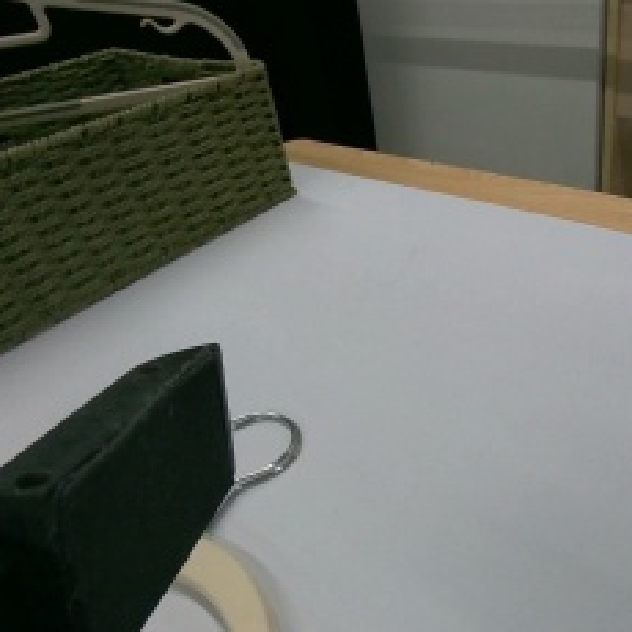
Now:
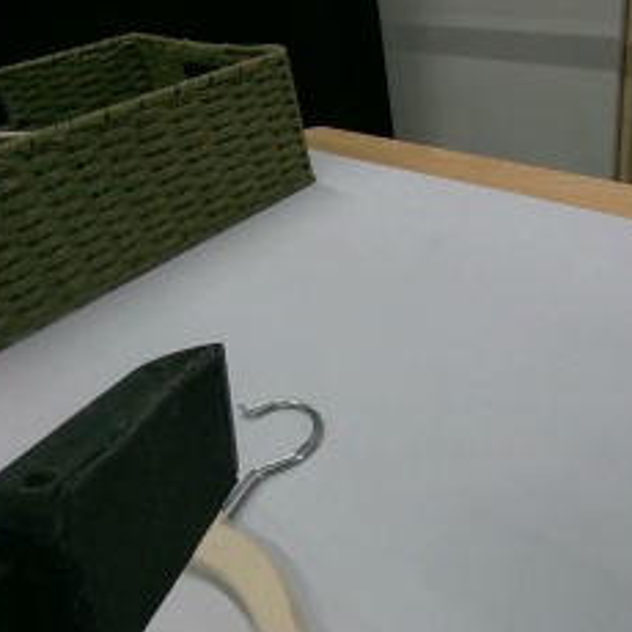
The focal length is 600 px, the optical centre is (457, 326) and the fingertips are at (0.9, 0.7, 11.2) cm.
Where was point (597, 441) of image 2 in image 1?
[576, 447]
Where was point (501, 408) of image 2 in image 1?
[480, 416]
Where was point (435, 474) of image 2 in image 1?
[413, 483]
